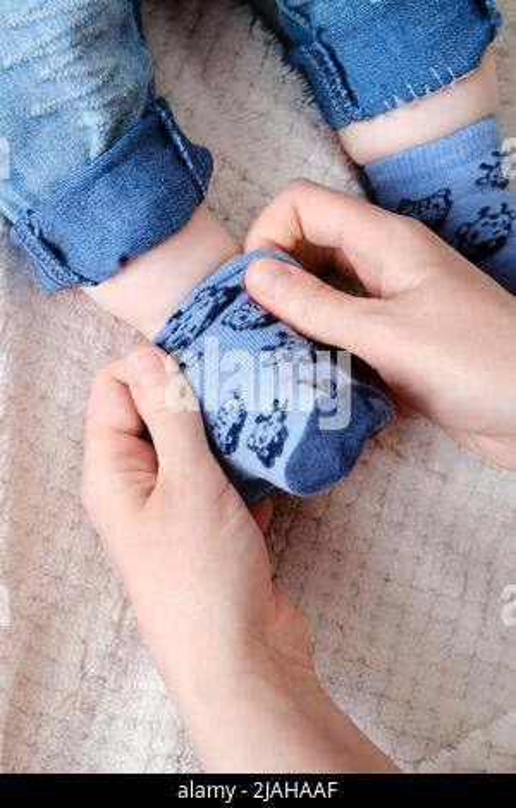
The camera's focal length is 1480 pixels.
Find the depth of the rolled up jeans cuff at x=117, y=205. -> About 59.7 centimetres
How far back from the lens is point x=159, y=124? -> About 61.1 centimetres
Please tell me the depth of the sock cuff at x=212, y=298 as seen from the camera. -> About 60.8 centimetres
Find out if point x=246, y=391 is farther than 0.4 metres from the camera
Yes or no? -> Yes
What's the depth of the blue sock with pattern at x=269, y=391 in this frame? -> About 57.1 centimetres
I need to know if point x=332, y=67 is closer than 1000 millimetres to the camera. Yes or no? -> Yes
